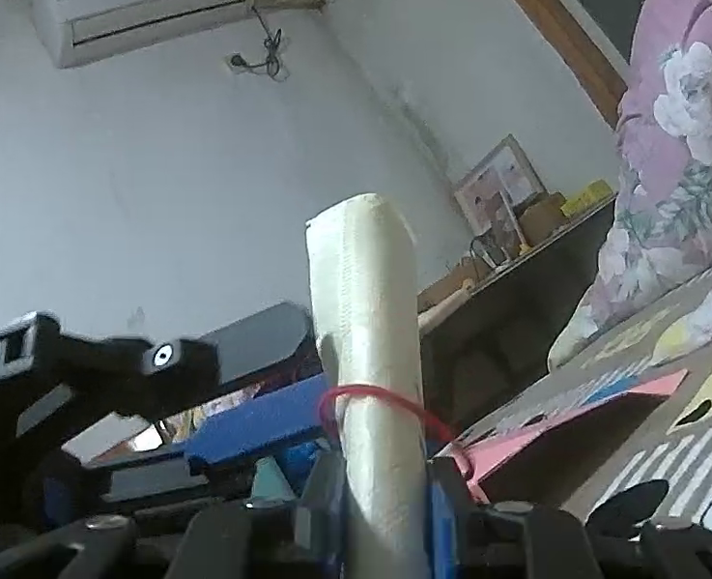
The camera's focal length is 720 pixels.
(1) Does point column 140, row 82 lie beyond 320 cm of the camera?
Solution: No.
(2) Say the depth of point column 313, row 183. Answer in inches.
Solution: About 97.1 in.
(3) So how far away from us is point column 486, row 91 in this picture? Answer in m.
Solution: About 2.440 m.
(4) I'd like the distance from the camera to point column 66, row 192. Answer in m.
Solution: About 2.085 m.
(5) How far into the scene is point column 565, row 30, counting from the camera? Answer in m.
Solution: About 2.109 m.
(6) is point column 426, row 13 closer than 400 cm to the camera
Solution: Yes.
